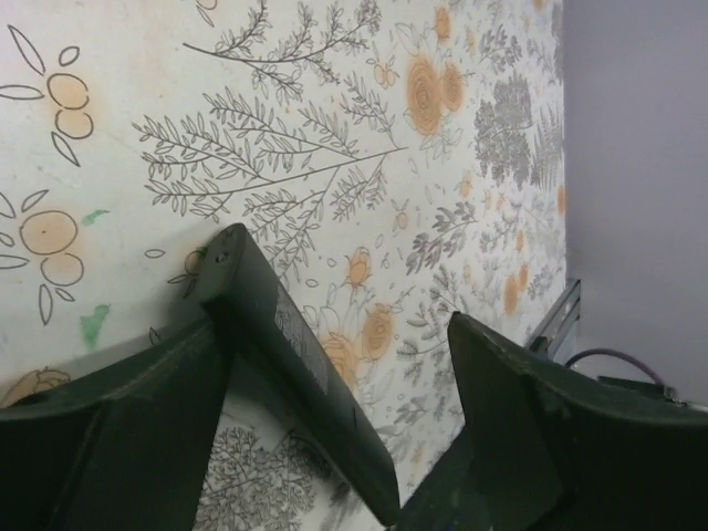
Query: What's the z-distance of the spot at pixel (190, 329) from the camera?
A) 120 mm
B) 82 mm
Result: A)
Query: How far does the camera sit from the spot at pixel (73, 475)?
A) 246 mm
B) 491 mm
C) 123 mm
D) 62 mm
Result: D)
Query: Quick sanity check: the spot at pixel (375, 478) more than 230 mm out from the camera?
A) No
B) Yes
Result: A)
